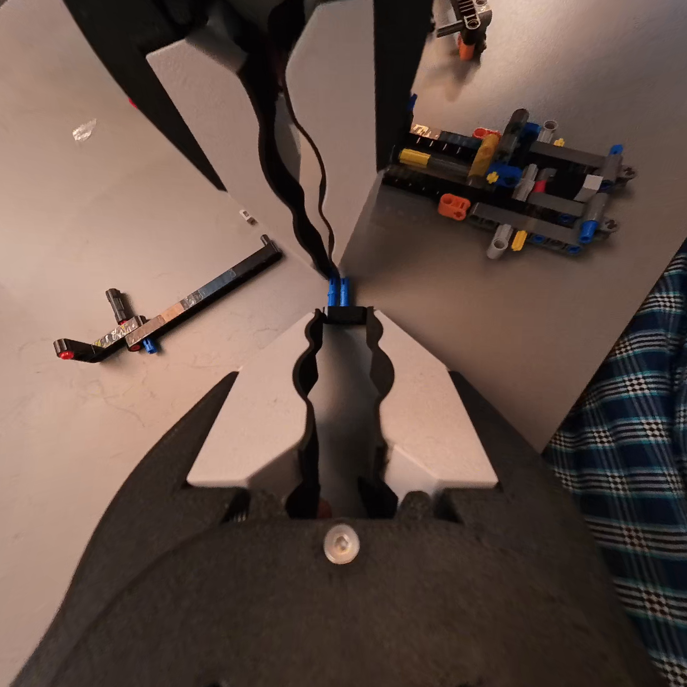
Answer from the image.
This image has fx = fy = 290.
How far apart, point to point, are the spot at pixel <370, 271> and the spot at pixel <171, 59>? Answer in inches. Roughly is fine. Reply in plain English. From the spot at pixel <370, 271> to the spot at pixel <171, 59> it is 4 in.
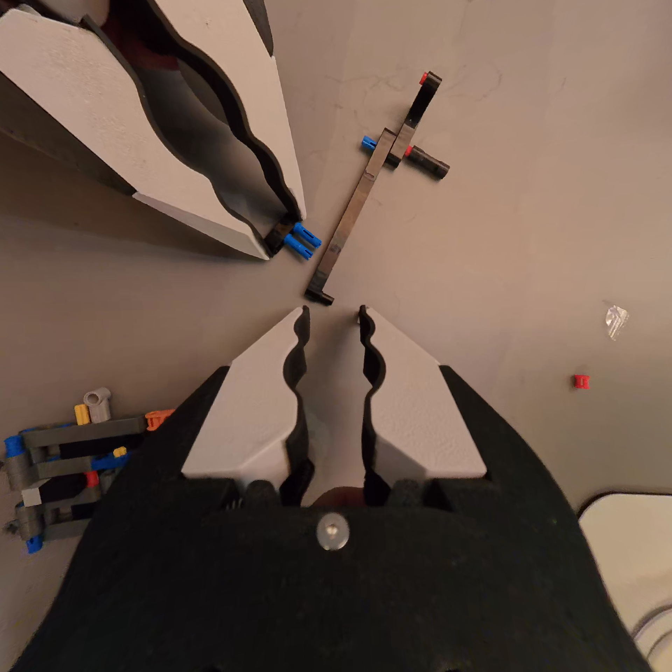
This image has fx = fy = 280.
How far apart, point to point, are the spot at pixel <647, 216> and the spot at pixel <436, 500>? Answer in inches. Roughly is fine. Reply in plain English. From the spot at pixel <647, 216> to the spot at pixel <436, 500> it is 10 in.
